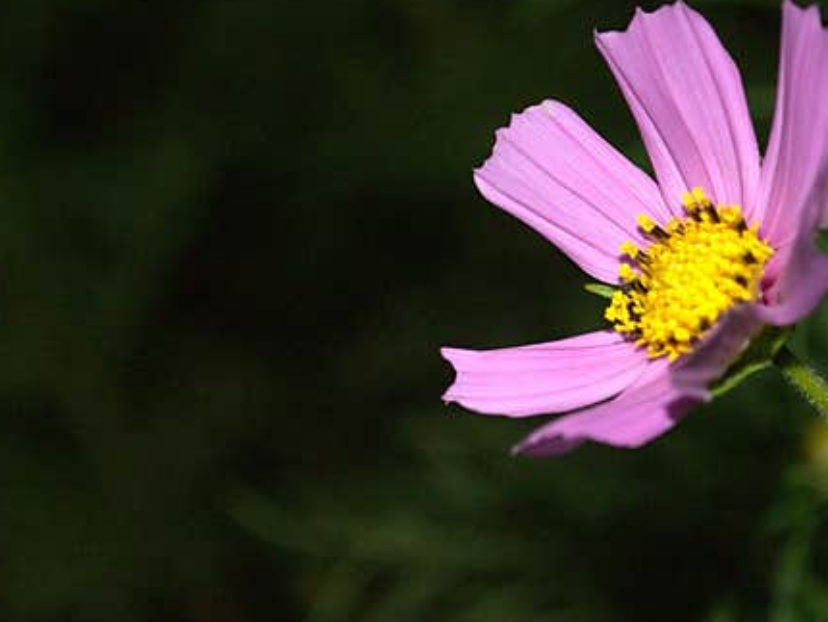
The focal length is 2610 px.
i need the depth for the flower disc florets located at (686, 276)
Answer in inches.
12.4in
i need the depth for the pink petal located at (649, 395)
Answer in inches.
11.4in
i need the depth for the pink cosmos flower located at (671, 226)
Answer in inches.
12.7in
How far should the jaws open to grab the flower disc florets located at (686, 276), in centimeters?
1.4cm
